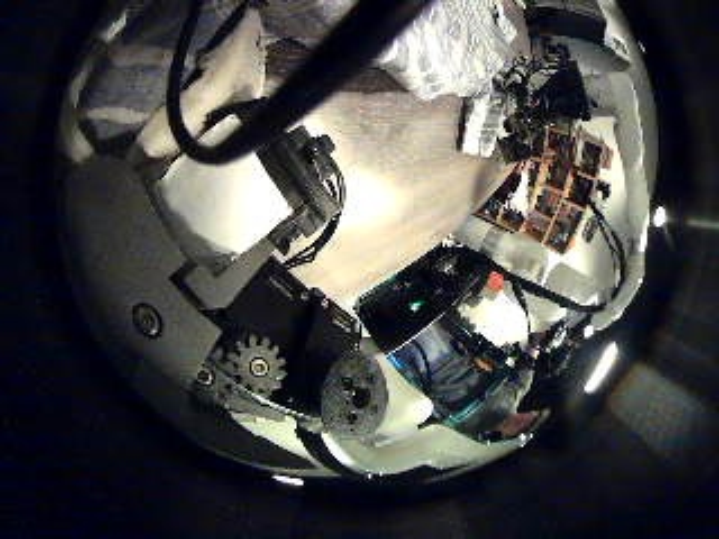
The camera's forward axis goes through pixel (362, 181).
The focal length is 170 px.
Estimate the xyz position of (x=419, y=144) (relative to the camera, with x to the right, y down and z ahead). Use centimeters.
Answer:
(6.7, -4.4, 19.4)

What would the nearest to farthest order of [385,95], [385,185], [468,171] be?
[385,95], [385,185], [468,171]

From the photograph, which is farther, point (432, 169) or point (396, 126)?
point (432, 169)

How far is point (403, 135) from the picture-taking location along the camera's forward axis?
0.178m

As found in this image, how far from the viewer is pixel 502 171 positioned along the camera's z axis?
41.3 centimetres

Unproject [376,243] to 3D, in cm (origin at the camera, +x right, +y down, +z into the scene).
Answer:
(1.8, 8.0, 21.2)

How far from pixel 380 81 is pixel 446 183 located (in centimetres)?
18.4

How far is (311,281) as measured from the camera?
7.04 inches

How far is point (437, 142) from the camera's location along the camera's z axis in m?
0.211

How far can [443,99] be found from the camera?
0.634ft

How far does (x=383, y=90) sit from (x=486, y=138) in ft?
0.695

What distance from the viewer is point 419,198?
22.7 cm

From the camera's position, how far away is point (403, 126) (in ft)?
0.571

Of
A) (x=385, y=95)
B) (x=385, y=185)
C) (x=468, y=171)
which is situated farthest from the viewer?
(x=468, y=171)

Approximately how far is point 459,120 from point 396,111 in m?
0.126

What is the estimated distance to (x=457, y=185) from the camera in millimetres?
275

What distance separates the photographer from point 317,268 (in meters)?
0.177

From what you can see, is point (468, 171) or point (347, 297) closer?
point (347, 297)

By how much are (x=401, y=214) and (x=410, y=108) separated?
0.427ft

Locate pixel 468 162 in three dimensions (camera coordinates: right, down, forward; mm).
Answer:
(190, -34, 273)

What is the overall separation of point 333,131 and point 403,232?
0.559 feet

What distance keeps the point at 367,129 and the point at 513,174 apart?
184.9cm

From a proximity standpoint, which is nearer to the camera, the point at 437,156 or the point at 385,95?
the point at 385,95
